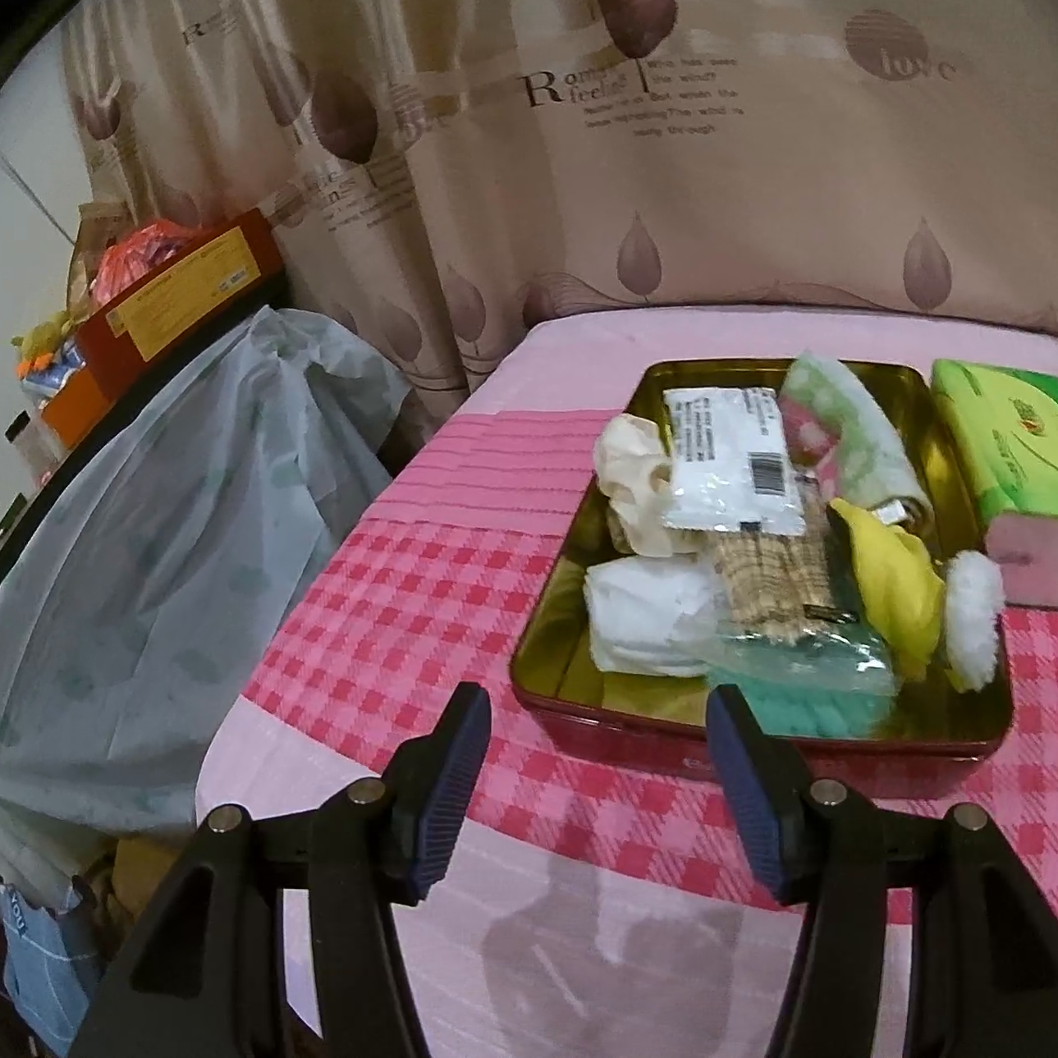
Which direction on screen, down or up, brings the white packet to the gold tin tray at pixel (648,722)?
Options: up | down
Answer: down
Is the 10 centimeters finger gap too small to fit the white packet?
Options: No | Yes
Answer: No
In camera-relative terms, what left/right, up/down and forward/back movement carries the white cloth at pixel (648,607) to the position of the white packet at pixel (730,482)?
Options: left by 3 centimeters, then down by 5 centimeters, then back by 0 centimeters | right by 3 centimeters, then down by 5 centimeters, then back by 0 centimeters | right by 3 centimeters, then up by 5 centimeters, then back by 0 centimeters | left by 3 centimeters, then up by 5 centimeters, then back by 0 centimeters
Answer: right by 3 centimeters, then up by 5 centimeters, then back by 0 centimeters
